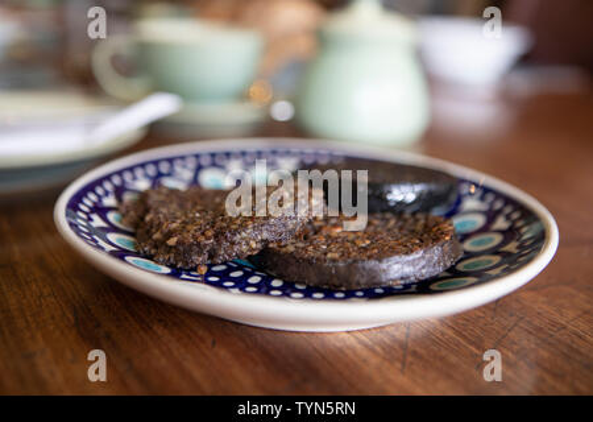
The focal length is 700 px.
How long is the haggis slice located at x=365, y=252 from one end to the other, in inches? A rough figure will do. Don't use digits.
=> three inches
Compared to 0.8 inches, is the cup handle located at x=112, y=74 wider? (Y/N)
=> Y
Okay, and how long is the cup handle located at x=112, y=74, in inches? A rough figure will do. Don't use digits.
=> two inches
